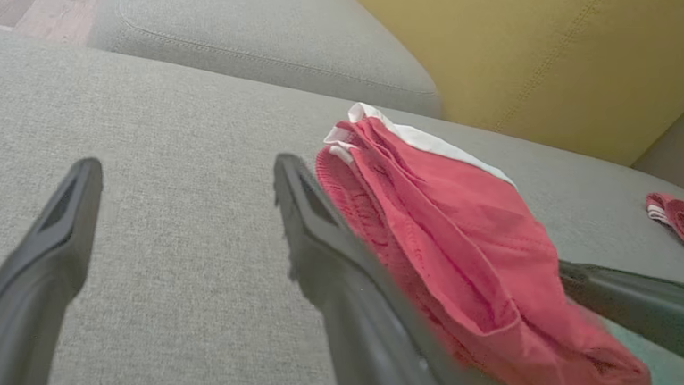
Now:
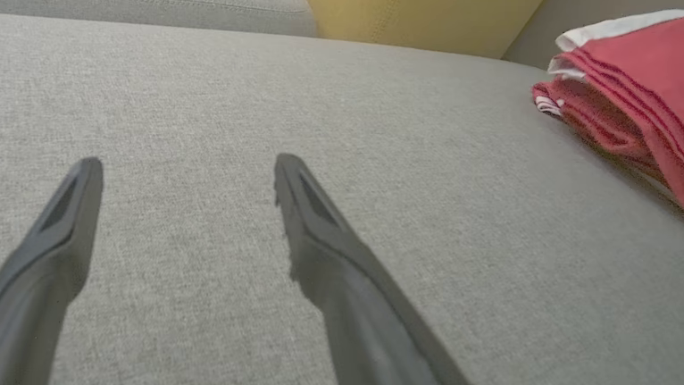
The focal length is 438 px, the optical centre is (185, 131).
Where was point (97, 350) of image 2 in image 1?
[288, 290]
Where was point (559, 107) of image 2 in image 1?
[670, 218]
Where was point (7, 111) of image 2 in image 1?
[220, 140]
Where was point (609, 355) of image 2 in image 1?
out of view
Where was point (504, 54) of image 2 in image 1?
[633, 162]
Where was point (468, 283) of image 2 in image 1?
hidden
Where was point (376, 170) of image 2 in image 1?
hidden
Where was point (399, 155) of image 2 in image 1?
hidden
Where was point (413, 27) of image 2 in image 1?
[538, 123]
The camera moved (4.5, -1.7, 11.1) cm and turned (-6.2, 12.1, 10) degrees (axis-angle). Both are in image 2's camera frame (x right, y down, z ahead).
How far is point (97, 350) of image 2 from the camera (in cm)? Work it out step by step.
In image 1: (288, 290)
Lens distortion: small
With the camera's turn undone = (288, 290) rotated by (6.2, -12.1, -10) degrees = (213, 223)
Disparity in y = 223 - 350 = -127 px
Pixels from centre = 223 - 131 = 92 px
Depth = (focal length * move down - pixels from centre * move ahead) / disparity = (438 * (-1.7) - 92 * 11.1) / (-127) = (-744.6 - 1021.2) / (-127) = -1765.8 / (-127) = 13.9 cm
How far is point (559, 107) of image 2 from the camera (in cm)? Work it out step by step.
In image 1: (670, 218)
Lens distortion: too large to triangulate
Estimated depth ~ 37.3 cm
